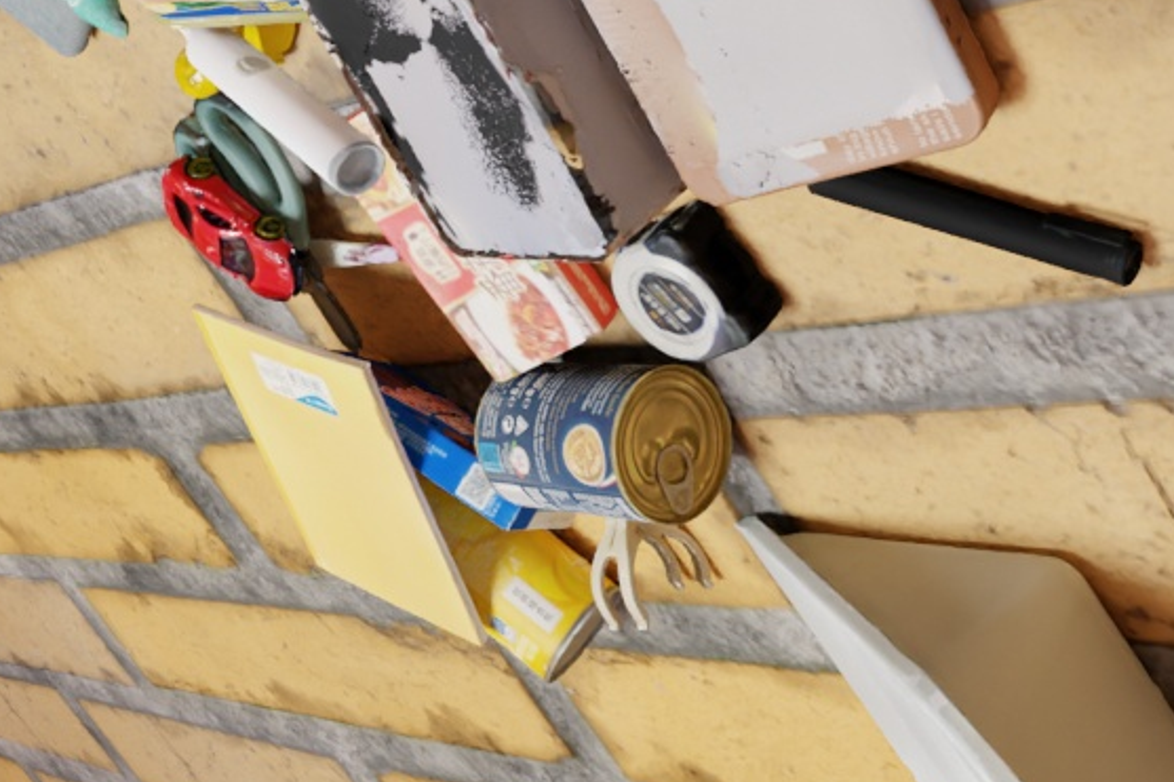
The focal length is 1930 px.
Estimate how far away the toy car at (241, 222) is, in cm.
106.9
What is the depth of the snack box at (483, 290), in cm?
93.4
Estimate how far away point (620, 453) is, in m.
0.91
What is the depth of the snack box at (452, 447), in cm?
106.0
